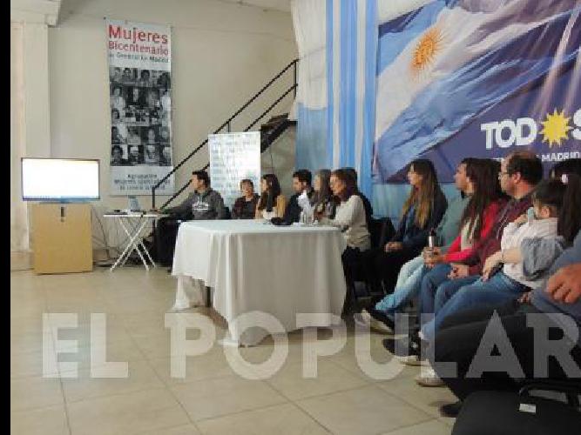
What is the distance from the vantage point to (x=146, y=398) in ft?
8.23

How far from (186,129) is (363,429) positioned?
20.0 ft

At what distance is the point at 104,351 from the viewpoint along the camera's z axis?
3241mm

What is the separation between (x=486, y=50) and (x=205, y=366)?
2729 mm

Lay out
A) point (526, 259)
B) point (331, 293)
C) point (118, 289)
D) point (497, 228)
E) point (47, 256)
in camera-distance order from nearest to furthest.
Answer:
point (526, 259) < point (497, 228) < point (331, 293) < point (118, 289) < point (47, 256)

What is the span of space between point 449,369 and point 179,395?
1.24 m

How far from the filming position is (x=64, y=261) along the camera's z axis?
21.1 feet

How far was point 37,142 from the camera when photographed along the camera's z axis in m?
6.88

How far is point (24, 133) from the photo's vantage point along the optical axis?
22.5ft

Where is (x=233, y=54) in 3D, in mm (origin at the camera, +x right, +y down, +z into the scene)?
(-796, -2267, 7930)

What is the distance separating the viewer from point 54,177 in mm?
6512

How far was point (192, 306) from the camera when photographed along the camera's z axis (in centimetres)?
446

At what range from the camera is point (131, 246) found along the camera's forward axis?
22.7 ft

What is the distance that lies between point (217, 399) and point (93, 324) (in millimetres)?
1775

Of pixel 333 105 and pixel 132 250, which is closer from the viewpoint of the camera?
pixel 333 105

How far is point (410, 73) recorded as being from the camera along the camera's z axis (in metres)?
4.67

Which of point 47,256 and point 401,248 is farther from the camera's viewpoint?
point 47,256

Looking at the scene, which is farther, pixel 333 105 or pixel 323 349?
pixel 333 105

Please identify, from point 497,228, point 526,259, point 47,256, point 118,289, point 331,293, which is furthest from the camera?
point 47,256

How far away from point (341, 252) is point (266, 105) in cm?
489

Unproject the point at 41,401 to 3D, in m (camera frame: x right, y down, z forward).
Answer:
(-1.07, 0.79, 2.49)

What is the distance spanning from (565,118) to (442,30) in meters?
1.48

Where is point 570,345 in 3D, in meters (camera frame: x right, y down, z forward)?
(0.85, 0.39, 1.70)
